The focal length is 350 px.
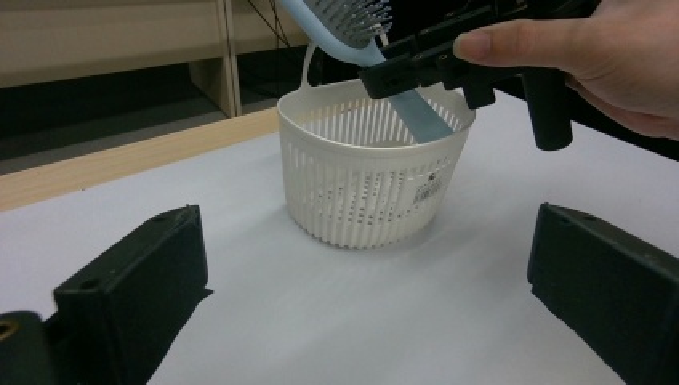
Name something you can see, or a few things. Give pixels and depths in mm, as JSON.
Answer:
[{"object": "handle", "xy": [417, 113], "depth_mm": 265}]

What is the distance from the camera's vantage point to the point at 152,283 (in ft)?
0.221

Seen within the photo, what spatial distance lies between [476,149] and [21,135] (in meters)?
1.910

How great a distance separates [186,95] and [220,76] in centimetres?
39.4

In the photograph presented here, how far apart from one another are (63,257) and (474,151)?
16.75 inches

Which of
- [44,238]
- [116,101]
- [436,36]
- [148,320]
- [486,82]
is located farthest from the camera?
[116,101]

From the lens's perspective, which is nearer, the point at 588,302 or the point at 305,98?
the point at 588,302

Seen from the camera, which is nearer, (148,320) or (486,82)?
(148,320)

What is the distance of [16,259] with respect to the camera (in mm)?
253

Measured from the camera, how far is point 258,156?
1.258 ft

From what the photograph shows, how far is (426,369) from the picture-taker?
21.6 cm

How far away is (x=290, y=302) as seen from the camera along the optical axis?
245mm

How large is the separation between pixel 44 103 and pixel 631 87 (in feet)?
7.493

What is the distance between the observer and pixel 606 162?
431mm

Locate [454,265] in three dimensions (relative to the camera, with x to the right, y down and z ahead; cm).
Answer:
(9.6, 6.0, 28.4)

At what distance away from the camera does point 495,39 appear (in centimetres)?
17.3

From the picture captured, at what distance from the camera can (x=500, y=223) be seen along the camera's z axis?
0.328 metres

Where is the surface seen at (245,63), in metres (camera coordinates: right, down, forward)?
(-0.536, -0.752, 2.024)
